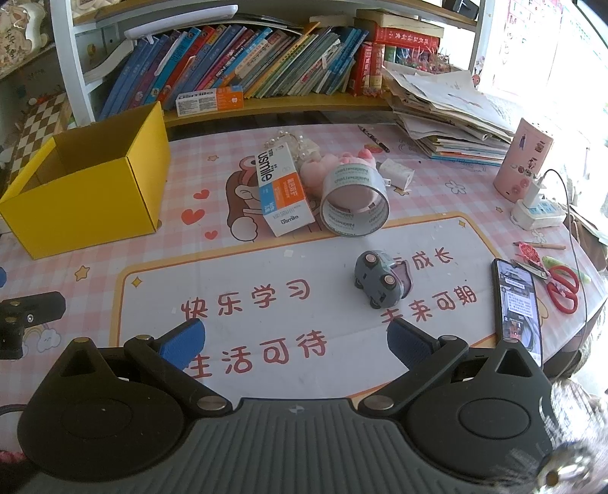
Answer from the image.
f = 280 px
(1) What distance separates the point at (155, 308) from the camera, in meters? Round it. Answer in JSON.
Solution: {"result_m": 0.28}
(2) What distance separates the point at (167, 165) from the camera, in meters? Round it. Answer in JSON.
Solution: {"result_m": 0.45}
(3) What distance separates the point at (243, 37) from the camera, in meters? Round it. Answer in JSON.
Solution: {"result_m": 0.47}
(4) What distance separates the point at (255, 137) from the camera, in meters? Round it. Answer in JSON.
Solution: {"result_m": 0.53}
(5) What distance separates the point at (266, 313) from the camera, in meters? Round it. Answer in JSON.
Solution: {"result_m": 0.28}
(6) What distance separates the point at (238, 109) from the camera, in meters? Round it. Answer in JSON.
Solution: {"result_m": 0.55}
